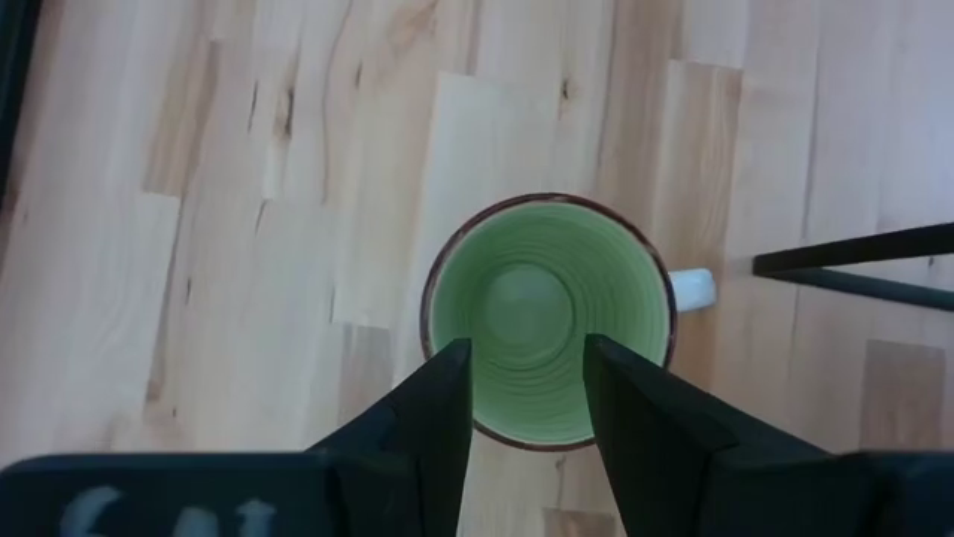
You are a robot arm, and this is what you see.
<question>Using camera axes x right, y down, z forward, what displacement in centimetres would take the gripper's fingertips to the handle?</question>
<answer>7.1, -1.5, 7.6</answer>
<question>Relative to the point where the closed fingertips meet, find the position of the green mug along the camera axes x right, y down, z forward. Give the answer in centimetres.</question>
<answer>2.4, -1.8, 13.8</answer>
